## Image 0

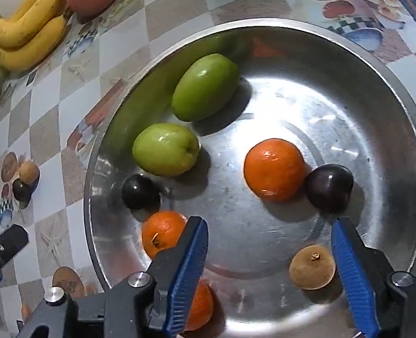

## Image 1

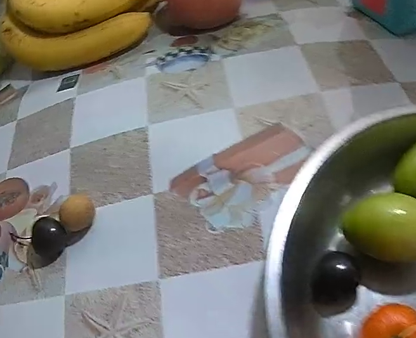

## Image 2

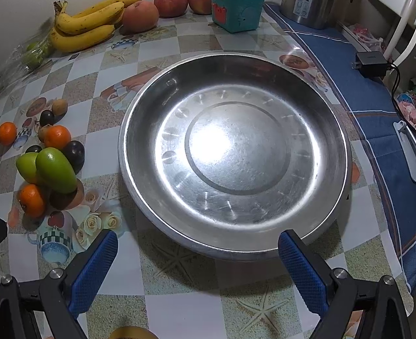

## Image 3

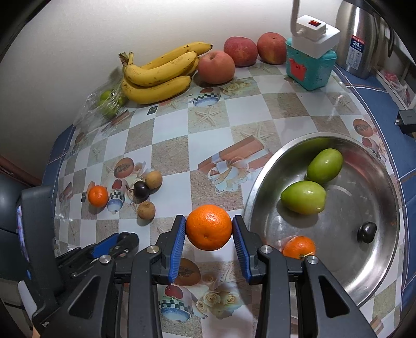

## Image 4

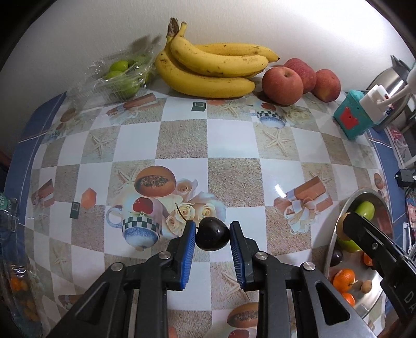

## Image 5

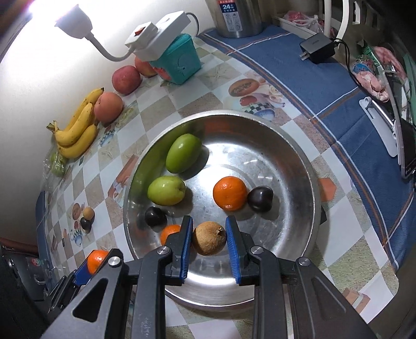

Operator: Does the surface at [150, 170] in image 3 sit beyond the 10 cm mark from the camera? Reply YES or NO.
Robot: YES
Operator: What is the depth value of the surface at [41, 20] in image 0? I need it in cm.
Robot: 32.5 cm
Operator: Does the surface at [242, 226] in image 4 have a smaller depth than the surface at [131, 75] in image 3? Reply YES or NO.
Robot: YES
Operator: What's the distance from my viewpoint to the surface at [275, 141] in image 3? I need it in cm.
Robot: 20.6 cm
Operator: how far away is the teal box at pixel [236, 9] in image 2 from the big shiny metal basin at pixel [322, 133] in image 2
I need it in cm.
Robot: 24.7 cm
